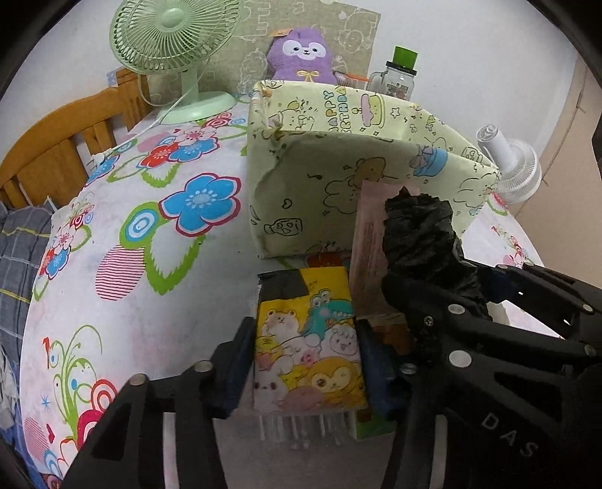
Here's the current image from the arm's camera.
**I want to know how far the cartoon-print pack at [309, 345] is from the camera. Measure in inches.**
Close to 3.8 inches.

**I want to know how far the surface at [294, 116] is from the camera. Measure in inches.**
Close to 8.1 inches.

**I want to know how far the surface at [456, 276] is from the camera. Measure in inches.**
Close to 3.7 inches.

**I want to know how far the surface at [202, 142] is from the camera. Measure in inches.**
Close to 10.8 inches.

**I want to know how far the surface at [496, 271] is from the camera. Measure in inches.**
Close to 3.6 inches.

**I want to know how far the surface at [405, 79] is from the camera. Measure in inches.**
Close to 13.6 inches.

